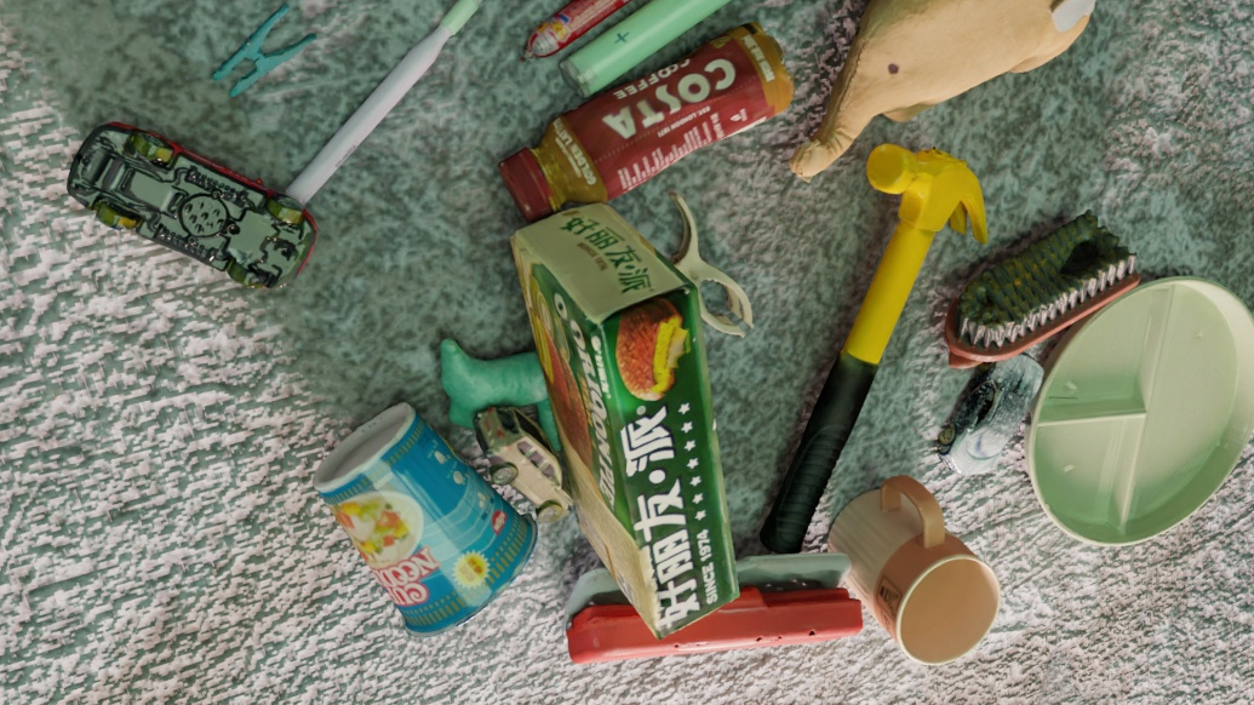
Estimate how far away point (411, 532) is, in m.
0.61
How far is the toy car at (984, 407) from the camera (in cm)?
82.7
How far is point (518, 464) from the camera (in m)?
0.66
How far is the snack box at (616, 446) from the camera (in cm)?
64.4
